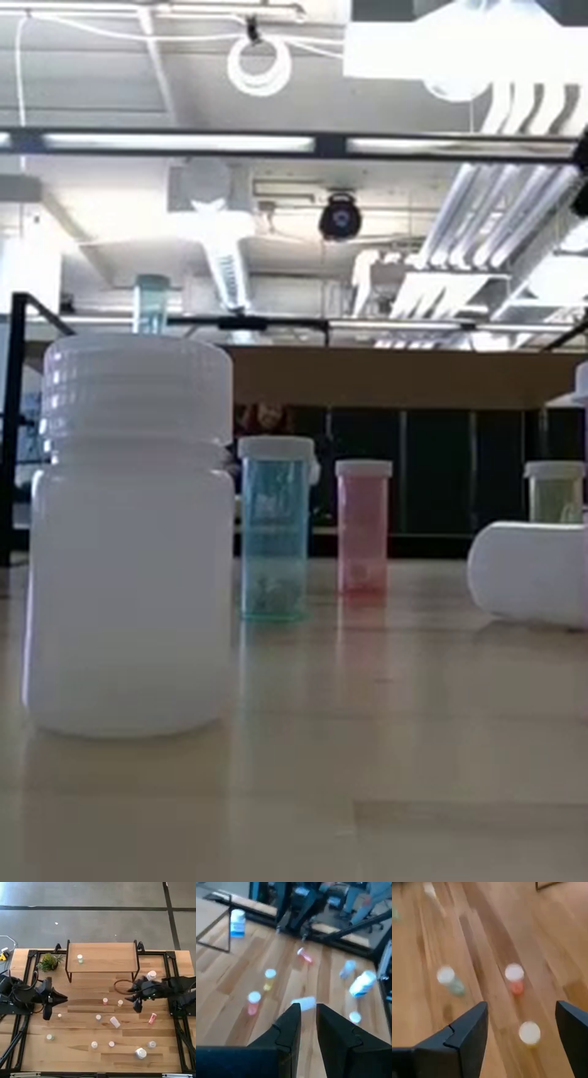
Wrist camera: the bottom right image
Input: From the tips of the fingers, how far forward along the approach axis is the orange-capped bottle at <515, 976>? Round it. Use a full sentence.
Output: Projected onto the approach axis, the distance from the fingertips to the orange-capped bottle at <515, 976> comes to 16 cm.
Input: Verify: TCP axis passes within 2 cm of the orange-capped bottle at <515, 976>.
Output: no
